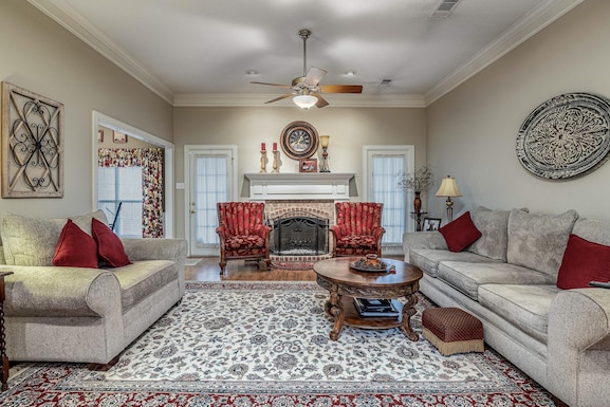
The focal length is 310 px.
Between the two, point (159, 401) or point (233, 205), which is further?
point (233, 205)

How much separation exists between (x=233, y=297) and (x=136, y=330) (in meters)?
1.21

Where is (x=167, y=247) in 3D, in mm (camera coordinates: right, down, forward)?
(-1426, 459, 3246)

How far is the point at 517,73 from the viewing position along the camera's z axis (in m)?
3.50

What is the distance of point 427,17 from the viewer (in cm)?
318

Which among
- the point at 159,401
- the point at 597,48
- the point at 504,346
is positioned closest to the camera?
the point at 159,401

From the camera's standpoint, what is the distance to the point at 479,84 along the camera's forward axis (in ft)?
13.9

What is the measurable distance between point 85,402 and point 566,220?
3.68 m

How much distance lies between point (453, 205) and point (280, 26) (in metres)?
3.60

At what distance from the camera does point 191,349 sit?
2411mm

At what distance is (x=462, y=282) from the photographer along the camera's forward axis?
8.89 feet

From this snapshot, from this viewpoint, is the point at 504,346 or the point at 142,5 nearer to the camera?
the point at 504,346

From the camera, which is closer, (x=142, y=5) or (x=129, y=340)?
(x=129, y=340)

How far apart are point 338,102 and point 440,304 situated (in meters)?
3.98

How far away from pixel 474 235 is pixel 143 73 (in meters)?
4.88

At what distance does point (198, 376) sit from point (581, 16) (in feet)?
13.7

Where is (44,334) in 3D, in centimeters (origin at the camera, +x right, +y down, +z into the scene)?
(-173, 87, 208)

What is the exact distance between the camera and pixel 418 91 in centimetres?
561

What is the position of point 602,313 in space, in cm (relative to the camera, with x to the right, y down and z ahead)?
(143, 53, 153)

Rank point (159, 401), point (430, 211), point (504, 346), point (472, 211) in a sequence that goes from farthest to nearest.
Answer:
1. point (430, 211)
2. point (472, 211)
3. point (504, 346)
4. point (159, 401)

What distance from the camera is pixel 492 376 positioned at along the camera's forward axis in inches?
81.3

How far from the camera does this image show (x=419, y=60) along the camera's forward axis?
4280 millimetres

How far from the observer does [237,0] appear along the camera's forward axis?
2875 mm
